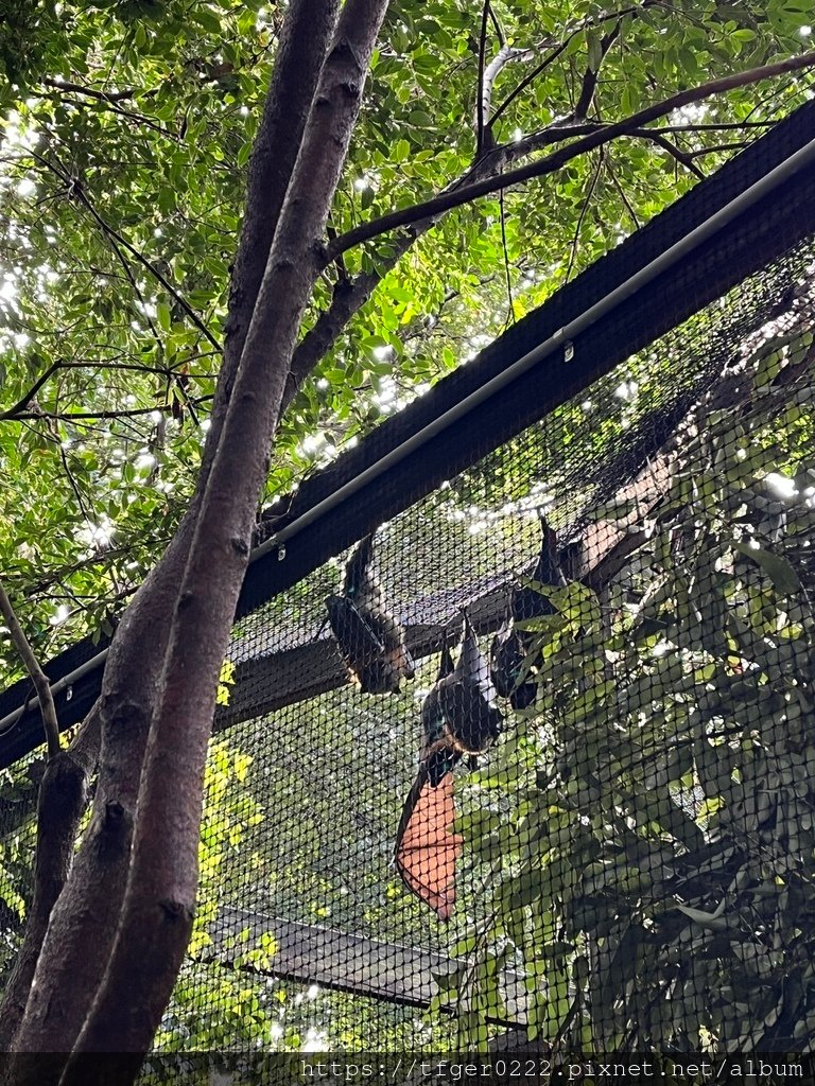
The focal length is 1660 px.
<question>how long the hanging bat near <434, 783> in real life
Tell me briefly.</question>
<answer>Estimated 0.43 meters.</answer>
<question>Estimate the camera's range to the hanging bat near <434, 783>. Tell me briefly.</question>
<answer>2.49 meters or so.</answer>
